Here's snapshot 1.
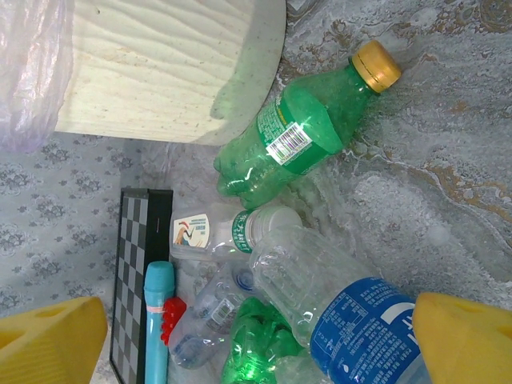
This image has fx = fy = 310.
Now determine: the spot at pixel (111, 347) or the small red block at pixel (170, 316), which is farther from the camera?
the spot at pixel (111, 347)
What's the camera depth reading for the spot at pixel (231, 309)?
26.9 cm
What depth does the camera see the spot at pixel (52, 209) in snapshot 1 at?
62.8 cm
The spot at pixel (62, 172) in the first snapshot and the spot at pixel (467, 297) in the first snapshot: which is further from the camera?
the spot at pixel (62, 172) in the first snapshot
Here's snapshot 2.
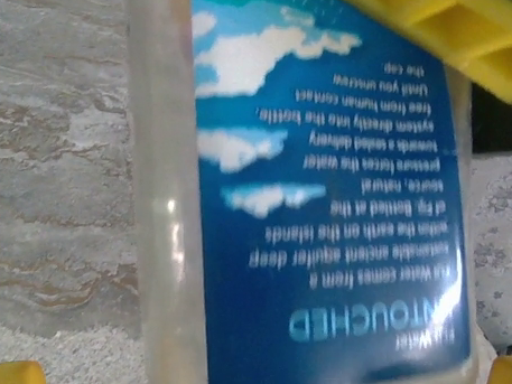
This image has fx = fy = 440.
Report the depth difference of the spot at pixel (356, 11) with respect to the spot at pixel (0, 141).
-20.6 cm
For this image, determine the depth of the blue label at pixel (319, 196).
5.8 cm
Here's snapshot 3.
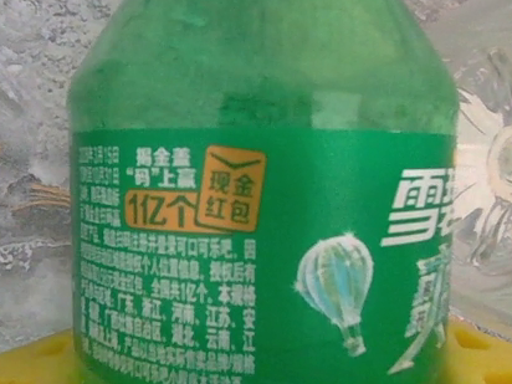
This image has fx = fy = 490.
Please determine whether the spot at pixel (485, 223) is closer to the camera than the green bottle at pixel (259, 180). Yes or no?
no
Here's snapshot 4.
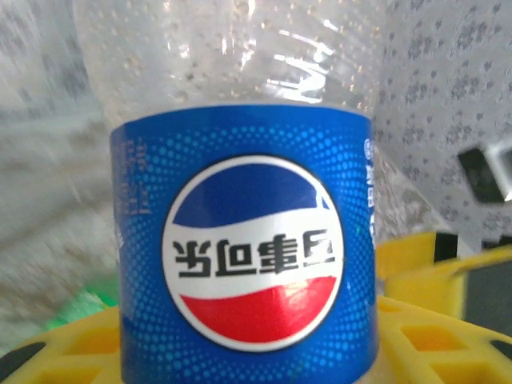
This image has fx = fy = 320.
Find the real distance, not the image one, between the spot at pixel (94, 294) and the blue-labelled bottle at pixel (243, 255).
25.5 cm
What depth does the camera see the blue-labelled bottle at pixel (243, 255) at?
5.0 cm
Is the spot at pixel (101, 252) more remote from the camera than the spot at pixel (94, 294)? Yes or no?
yes
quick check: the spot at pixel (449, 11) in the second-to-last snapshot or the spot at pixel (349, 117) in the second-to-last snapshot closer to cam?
the spot at pixel (349, 117) in the second-to-last snapshot
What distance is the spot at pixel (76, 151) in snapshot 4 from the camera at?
38.2 cm
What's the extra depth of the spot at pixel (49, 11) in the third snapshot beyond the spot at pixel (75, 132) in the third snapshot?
4.3 cm
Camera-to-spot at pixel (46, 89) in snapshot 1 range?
21.5 cm
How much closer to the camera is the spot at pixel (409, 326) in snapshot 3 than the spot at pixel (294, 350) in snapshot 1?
16.1 cm
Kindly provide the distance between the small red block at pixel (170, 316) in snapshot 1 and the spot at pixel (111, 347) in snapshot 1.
27.8 cm
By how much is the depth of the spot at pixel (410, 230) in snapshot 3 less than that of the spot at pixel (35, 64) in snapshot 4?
29.8 cm
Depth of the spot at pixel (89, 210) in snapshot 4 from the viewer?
34.8 cm
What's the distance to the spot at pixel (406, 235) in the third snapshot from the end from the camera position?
6.1 cm
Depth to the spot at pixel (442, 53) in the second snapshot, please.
6.6 cm
